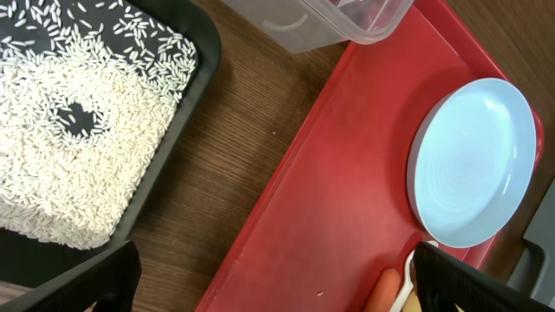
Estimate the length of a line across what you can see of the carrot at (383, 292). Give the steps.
Physical size ≈ 2.3 cm
Edge pixels: (374, 288), (394, 297)
Apparent size = sqrt((394 - 374)^2 + (297 - 288)^2) = 22 px
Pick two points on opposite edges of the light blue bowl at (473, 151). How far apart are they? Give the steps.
Physical size ≈ 18.6 cm
Edge pixels: (433, 237), (510, 84)
Apparent size = sqrt((510 - 433)^2 + (237 - 84)^2) = 171 px
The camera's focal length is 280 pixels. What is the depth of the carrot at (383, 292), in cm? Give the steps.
Depth = focal length * physical size / apparent size = 280 * 2.3 / 22 = 29.3 cm
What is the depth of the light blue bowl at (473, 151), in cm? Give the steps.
Depth = focal length * physical size / apparent size = 280 * 18.6 / 171 = 30.5 cm
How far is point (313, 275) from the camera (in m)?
0.271
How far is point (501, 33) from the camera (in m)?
0.314
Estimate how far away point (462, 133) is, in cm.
30.8
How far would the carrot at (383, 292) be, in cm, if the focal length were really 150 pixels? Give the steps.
Depth = focal length * physical size / apparent size = 150 * 2.3 / 22 = 15.7 cm
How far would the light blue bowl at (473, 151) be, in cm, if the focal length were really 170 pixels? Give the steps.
Depth = focal length * physical size / apparent size = 170 * 18.6 / 171 = 18.5 cm
